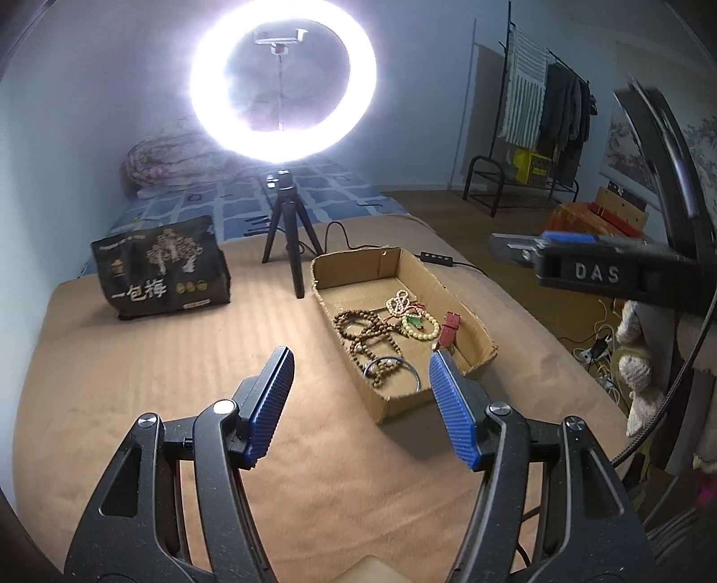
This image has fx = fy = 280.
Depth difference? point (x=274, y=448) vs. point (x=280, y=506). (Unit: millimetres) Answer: 51 mm
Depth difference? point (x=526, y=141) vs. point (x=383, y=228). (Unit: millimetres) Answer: 955 mm
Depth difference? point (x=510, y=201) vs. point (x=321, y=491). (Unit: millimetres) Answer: 1815 mm
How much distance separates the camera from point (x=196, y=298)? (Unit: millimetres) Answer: 382 mm
